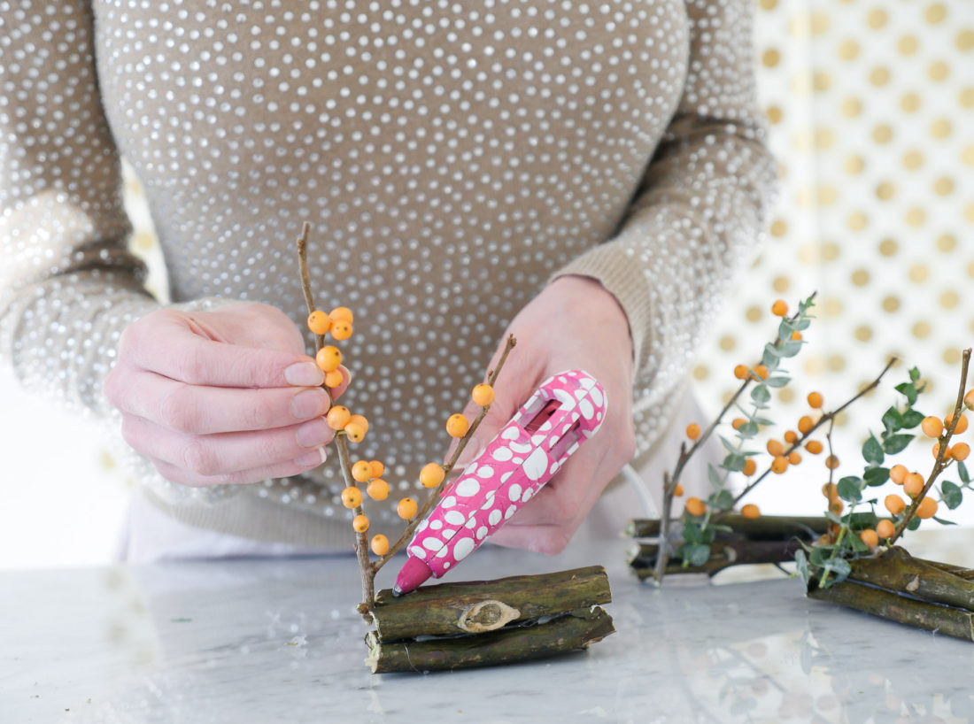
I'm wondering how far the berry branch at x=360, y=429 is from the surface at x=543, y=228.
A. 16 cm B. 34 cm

B.

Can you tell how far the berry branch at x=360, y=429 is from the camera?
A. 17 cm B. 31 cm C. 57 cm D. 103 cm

C.

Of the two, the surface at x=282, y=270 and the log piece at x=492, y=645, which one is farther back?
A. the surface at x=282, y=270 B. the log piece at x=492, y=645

A.

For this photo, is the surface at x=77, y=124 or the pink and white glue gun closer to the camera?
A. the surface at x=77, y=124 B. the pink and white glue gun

B.

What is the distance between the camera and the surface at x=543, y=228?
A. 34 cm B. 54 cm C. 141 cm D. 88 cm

D.

